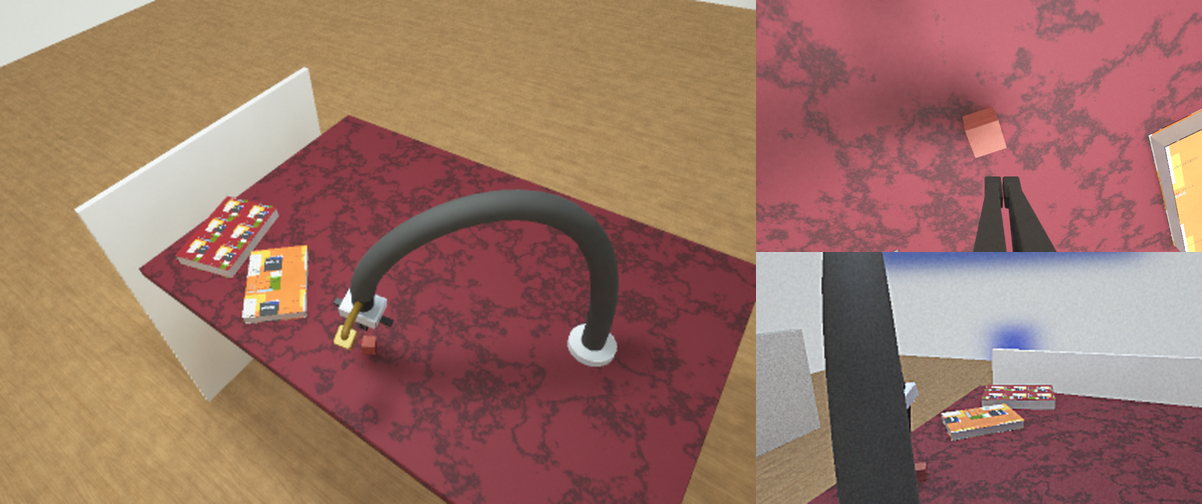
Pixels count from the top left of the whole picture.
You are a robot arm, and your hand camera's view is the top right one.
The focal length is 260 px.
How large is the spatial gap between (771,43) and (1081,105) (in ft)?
0.808

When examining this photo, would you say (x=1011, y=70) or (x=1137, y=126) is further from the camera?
(x=1137, y=126)

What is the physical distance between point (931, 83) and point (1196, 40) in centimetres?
22.6

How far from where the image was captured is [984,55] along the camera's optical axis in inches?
8.14

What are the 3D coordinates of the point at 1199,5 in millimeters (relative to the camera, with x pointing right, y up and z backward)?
(175, 96, -210)

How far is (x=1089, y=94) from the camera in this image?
23.4 cm

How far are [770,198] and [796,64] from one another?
135 mm

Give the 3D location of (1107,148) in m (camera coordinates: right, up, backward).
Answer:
(0.129, -0.022, -0.265)

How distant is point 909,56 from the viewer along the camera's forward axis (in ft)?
0.656

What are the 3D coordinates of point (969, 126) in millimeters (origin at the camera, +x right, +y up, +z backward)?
(-8, -1, -209)

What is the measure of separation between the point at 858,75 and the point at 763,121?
0.086 m

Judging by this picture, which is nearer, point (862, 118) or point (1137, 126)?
point (862, 118)

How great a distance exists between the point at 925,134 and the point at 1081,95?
5.61 inches

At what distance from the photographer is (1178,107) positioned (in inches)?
9.99

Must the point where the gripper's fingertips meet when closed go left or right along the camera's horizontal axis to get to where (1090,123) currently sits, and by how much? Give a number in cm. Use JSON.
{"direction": "right", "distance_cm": 9.3}

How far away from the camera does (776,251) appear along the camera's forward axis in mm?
273

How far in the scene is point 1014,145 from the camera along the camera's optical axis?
24.9 cm

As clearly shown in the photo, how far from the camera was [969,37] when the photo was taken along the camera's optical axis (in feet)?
0.653

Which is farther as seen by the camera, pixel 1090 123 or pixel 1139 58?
pixel 1090 123

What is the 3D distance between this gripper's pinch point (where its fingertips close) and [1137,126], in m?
0.185

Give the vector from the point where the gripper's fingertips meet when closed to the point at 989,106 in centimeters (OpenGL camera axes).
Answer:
(-0.3, 4.7, -8.5)

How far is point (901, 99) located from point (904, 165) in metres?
0.065

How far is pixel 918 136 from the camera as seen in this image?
232 millimetres

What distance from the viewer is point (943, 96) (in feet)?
0.715
